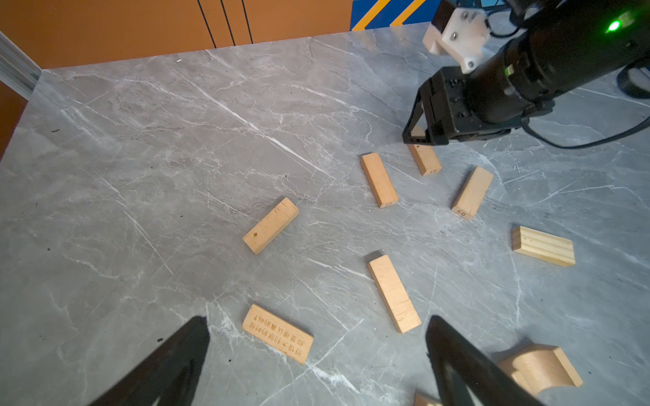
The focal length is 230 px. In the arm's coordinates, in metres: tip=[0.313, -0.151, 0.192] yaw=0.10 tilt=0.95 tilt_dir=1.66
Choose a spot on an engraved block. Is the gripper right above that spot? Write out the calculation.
Engraved block: pixel (278, 338)
Spot straight below the gripper: (313, 327)
Offset right in the image ≈ -0.037 m
Offset up in the image ≈ -0.009 m
Image right, in the arm's axes = (cos(yaw), sin(yaw)) = (cos(0.10), sin(0.10)) = (0.995, 0.100)
Image up, in the arm's axes = (-sin(yaw), cos(yaw)) = (-0.100, 0.995)
Move = offset right × image right + offset up × image up = -0.037 × (0.995, 0.100) + (-0.009) × (-0.100, 0.995) = (-0.036, -0.013) m
New position = tip + move = (0.313, -0.151) + (-0.036, -0.013) = (0.277, -0.164) m
Distance to move = √((-0.036)² + (-0.013)²) = 0.038 m
Lined up (within 0.02 m)? 0.038 ≥ 0.02, so no
